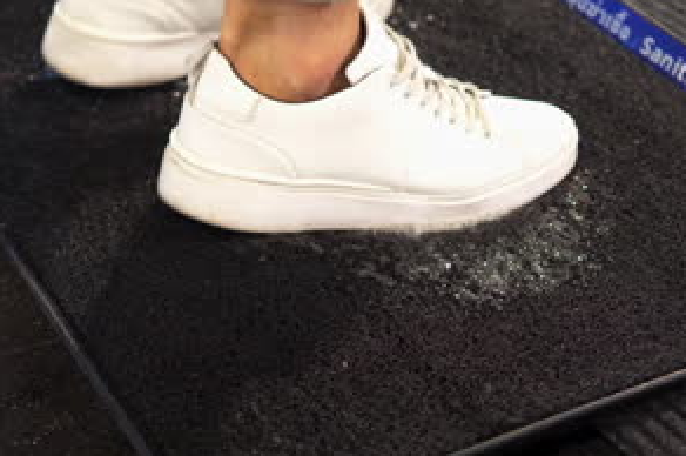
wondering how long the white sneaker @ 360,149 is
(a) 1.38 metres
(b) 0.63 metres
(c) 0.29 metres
(c)
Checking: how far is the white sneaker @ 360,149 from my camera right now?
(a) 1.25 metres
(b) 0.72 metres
(a)
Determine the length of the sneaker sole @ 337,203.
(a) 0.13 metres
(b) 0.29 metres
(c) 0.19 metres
(b)
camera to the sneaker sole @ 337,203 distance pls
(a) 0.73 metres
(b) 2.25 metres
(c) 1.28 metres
(c)
